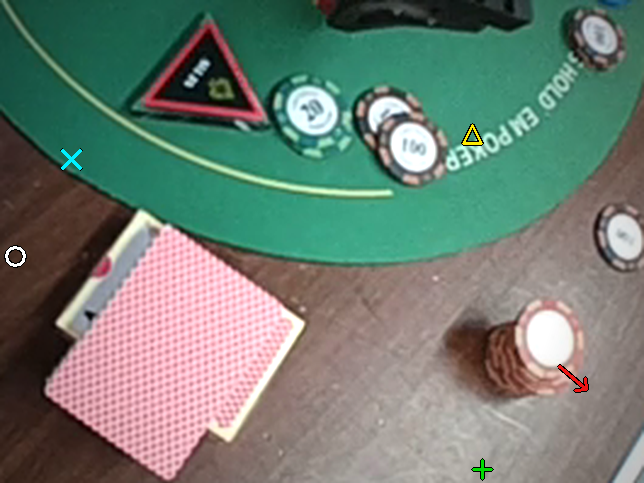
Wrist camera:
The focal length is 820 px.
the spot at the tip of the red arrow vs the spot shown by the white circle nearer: The spot shown by the white circle.
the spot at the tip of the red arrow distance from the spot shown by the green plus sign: 7.7 centimeters.
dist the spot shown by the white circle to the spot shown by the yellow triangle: 24.9 centimeters.
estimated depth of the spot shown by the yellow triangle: 44.5 centimeters.
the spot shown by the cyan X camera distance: 37.4 centimeters.
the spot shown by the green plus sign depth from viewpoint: 39.5 centimeters.
